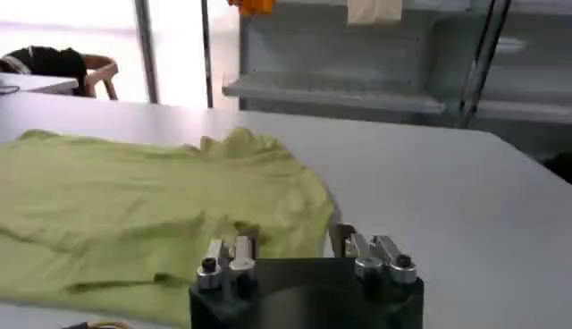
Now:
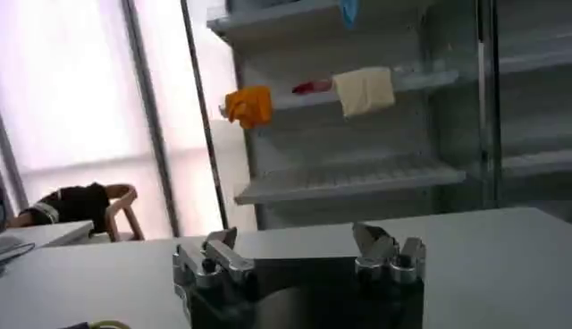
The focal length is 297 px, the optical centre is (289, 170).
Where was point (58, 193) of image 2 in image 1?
[29, 50]
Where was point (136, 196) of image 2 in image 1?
[117, 70]
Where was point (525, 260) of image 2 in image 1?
[466, 164]
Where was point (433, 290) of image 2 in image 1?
[390, 170]
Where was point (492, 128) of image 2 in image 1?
[482, 66]
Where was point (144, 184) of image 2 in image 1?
[125, 60]
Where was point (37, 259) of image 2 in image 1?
[23, 101]
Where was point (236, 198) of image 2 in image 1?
[224, 88]
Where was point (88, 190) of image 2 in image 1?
[63, 54]
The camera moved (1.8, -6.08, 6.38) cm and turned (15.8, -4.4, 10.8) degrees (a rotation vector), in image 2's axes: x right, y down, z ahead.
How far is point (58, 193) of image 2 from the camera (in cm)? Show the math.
In image 1: (29, 50)
Lens distortion: small
Without the rotation = (29, 50) rotated by (-15.8, 4.4, -10.8) degrees = (69, 184)
Parallax in x = 69 - 58 = 11 px
Pixels from centre = 69 - 289 = -220 px
Depth = (focal length × move right - pixels from centre × move ahead) / parallax = (297 × 1.8 - (-220) × 6.38) / 11 = (534.6 - (-1403.6)) / 11 = 1938.2 / 11 = 176.2 cm
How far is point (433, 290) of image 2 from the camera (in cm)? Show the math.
In image 1: (390, 170)
Lens distortion: small
Without the rotation = (390, 170) rotated by (-15.8, 4.4, -10.8) degrees = (426, 232)
Parallax in y = 232 - 290 = -58 px
Pixels from centre = 232 - 170 = 62 px
Depth = (focal length × move down - pixels from centre × move ahead) / parallax = (297 × (-6.08) - 62 × 6.38) / (-58) = (-1805.76 - 395.56) / (-58) = -2201.32 / (-58) = 38.0 cm
